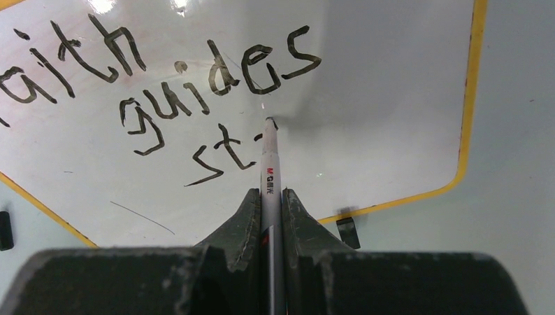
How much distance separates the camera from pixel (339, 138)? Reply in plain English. It's roughly 0.186 metres from the lens.
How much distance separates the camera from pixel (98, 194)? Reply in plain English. It's roughly 0.205 metres from the lens.
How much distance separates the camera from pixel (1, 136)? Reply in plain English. It's roughly 0.171 metres from the lens.
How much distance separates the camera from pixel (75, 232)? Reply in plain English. It's roughly 0.230 metres from the lens.
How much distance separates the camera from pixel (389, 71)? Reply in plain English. It's roughly 0.159 metres from the lens.
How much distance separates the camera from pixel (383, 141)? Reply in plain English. It's roughly 0.189 metres from the lens.
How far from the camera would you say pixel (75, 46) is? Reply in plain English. 0.142 metres, roughly.
